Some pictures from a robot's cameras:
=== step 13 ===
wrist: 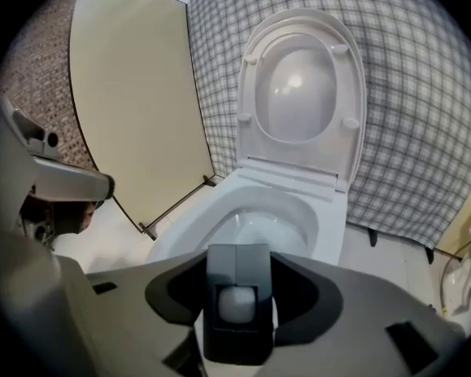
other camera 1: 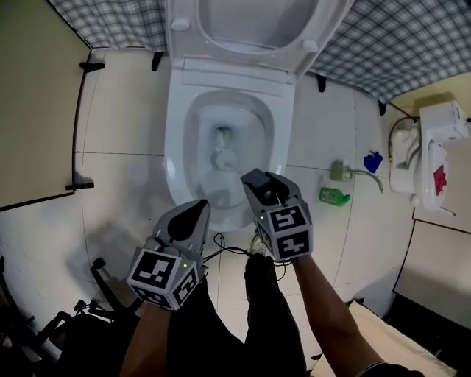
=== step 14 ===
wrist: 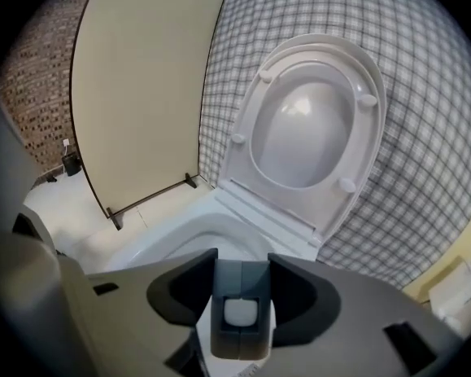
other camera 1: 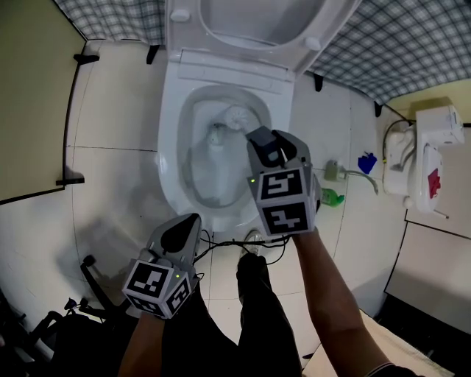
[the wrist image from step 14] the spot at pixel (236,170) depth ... 38.4 cm
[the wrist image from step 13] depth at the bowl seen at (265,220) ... 42.6 cm
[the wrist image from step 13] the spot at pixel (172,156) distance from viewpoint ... 89.3 cm
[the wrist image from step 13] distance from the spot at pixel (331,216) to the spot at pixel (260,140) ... 29.6 cm
